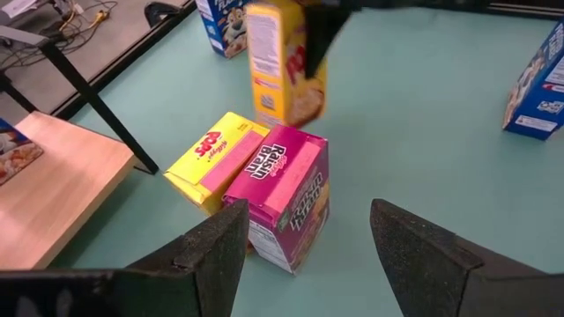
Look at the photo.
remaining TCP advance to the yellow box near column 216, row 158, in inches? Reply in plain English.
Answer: The axial distance from the jaws to the yellow box near column 216, row 158 is 3.6 inches.
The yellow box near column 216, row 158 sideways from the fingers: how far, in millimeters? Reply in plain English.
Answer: The left/right displacement of the yellow box near column 216, row 158 relative to the tool tip is 58 millimeters to the left.
